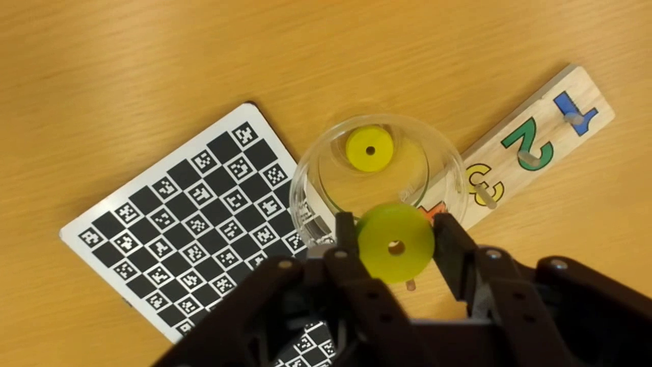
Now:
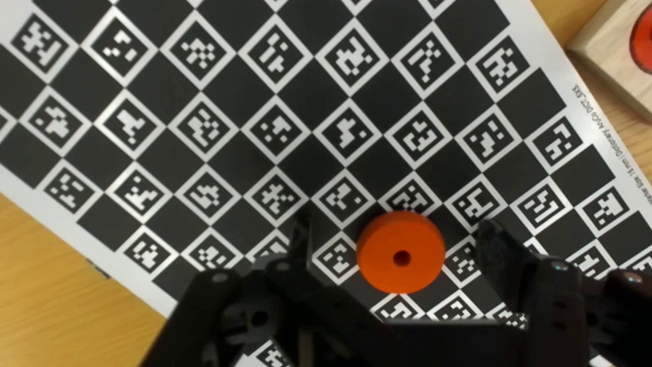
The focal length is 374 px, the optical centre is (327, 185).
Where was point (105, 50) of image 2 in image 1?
[156, 219]
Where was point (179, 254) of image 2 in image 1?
[172, 303]
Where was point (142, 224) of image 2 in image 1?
[157, 288]
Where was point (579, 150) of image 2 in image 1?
hidden
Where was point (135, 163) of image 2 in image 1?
[160, 263]
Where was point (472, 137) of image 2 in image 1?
hidden
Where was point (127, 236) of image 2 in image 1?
[149, 292]
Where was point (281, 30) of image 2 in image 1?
[235, 222]
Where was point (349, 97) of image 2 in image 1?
[262, 249]
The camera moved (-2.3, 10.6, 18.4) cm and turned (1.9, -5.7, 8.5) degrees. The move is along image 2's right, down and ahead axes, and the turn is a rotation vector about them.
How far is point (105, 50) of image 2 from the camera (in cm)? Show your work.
Match in image 1: (156, 219)
Lens distortion: small
With the camera's turn undone = (156, 219) rotated by (-1.9, 5.7, -8.5) degrees = (206, 251)
Parallax in y = 251 - 50 = 201 px
Pixels from centre = 251 - 185 = 66 px
Depth = (focal length * move down - pixels from centre * move ahead) / parallax = (374 * 10.6 - 66 * 18.4) / 201 = (3964.4 - 1214.4) / 201 = 2750 / 201 = 13.7 cm
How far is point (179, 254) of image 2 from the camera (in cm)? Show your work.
Match in image 1: (172, 303)
Lens distortion: small
With the camera's turn undone = (172, 303) rotated by (-1.9, 5.7, -8.5) degrees = (232, 331)
Parallax in y = 331 - 254 = 77 px
Pixels from centre = 331 - 185 = 146 px
Depth = (focal length * move down - pixels from centre * move ahead) / parallax = (374 * 10.6 - 146 * 18.4) / 77 = (3964.4 - 2686.4) / 77 = 1278 / 77 = 16.6 cm
